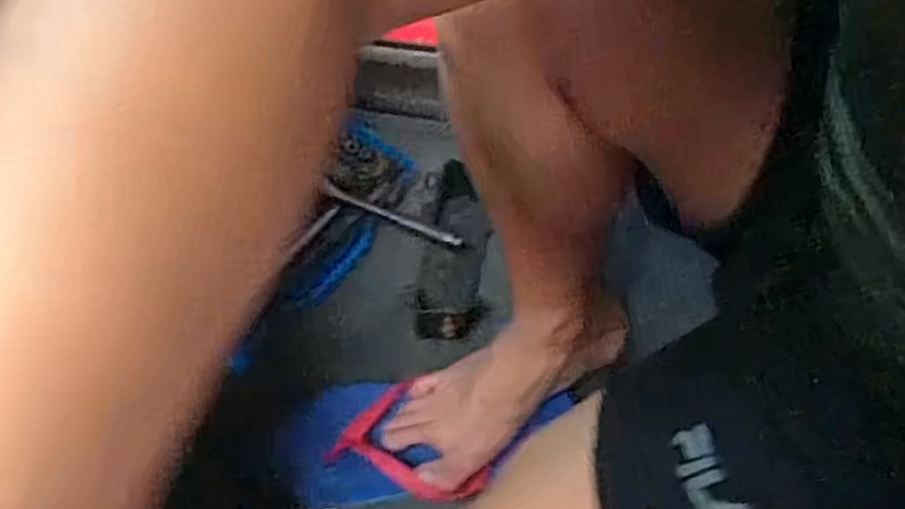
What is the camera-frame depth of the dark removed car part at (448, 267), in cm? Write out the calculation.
Edges: (462, 162), (442, 339)
True span parallel to the image plane: about 19.2 cm
Span in pixels = sqrt((462 - 442)^2 + (339 - 162)^2) = 178 px
Focal length: about 820 px
Distance from the camera = focal length * true span / span in pixels = 820 * 19.2 / 178 = 88.4 cm
